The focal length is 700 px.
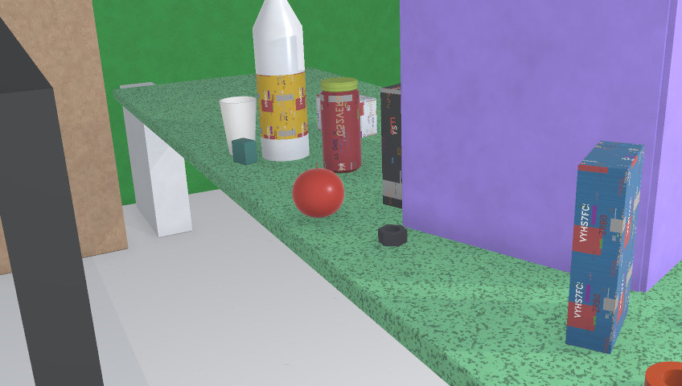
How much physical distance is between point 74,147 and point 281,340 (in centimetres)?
121.1

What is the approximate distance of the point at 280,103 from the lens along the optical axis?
1235 millimetres

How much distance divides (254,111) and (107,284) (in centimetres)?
160.8

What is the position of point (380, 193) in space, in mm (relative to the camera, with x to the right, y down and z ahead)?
(61, 1, 1074)

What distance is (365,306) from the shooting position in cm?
76.8

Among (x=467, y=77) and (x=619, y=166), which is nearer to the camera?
(x=619, y=166)

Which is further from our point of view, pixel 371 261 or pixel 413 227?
pixel 413 227

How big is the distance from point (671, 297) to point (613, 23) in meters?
0.28

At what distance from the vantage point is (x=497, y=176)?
0.82m

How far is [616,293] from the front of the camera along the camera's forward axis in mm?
604

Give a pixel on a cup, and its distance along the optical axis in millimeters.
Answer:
(239, 118), 1285 millimeters

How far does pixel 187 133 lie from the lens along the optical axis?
150.3 cm

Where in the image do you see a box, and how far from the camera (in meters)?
[603, 244], 0.597 meters

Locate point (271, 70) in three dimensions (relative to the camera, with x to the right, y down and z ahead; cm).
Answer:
(-12.1, -21.3, 121.8)

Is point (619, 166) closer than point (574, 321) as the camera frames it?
Yes

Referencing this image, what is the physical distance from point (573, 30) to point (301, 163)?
0.63 metres

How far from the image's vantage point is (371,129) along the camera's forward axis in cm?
141.8

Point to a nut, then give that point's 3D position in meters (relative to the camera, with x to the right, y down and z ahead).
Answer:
(392,235), at (0.064, 0.052, 0.870)

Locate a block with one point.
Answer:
(244, 151)

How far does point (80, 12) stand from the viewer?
264.4cm

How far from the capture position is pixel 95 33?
8.813 feet
